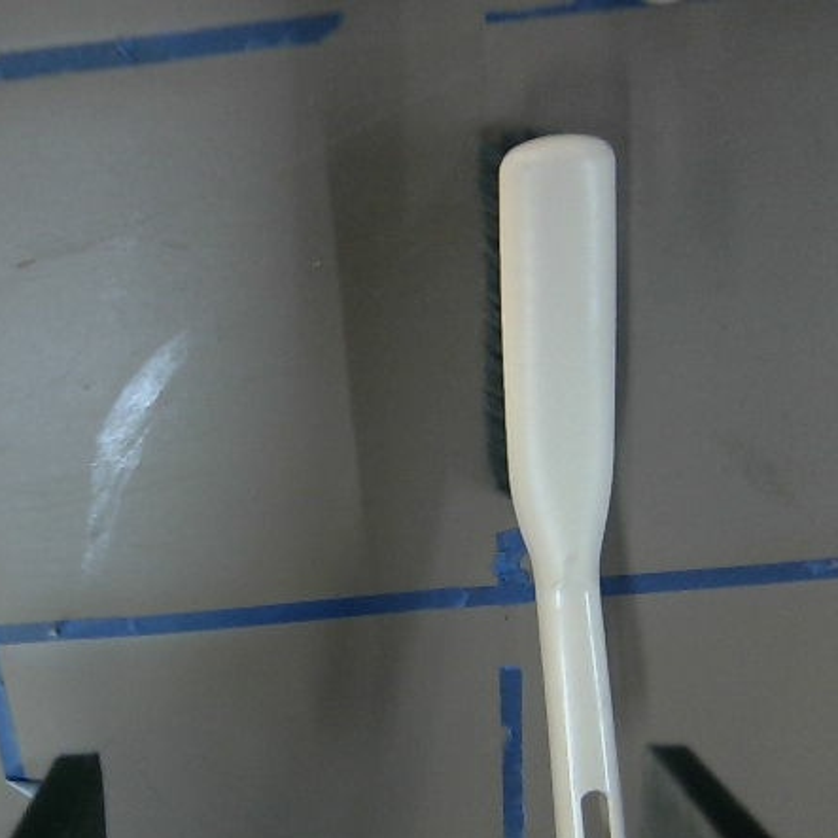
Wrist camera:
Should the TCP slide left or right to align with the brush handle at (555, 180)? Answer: Right
